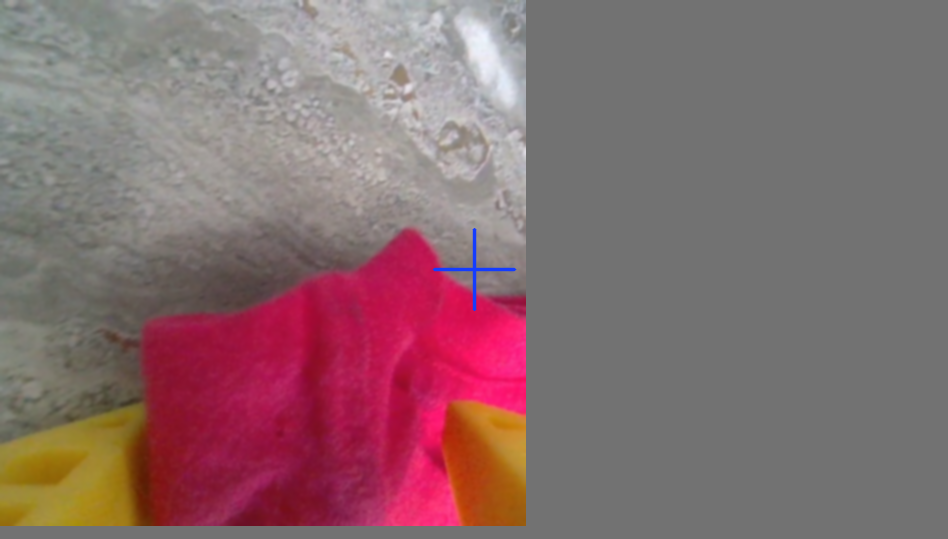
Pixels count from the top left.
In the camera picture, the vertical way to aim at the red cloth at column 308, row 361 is up.
